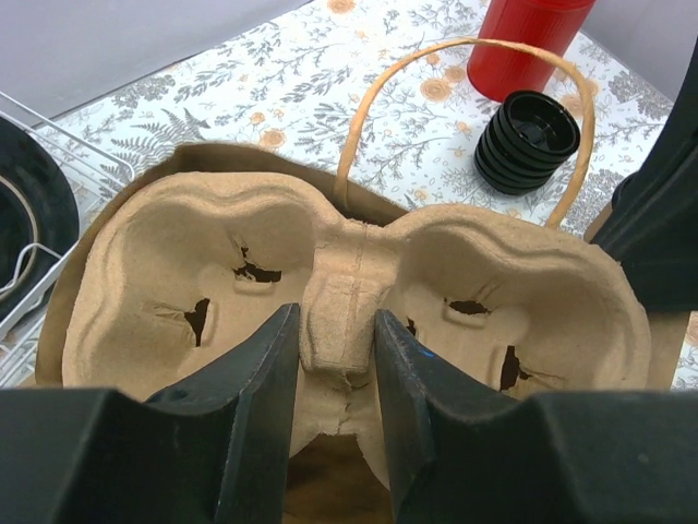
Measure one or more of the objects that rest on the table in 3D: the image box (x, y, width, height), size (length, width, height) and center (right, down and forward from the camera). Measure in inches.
- black ribbed plastic cup: [474, 91, 106, 104]; [3.8, 3.3, 3.5]; [7.6, -4.9, 18.6] in

